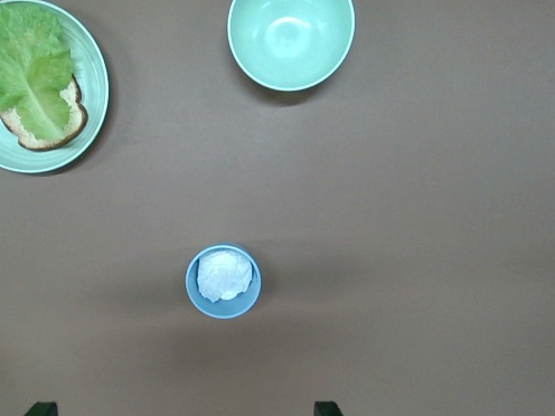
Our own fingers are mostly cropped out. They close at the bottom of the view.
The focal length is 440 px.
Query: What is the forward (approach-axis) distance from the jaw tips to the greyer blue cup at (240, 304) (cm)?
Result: 33.3 cm or so.
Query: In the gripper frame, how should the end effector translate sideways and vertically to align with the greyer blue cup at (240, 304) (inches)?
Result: You'd move 1.5 in to the right and 1.3 in down.
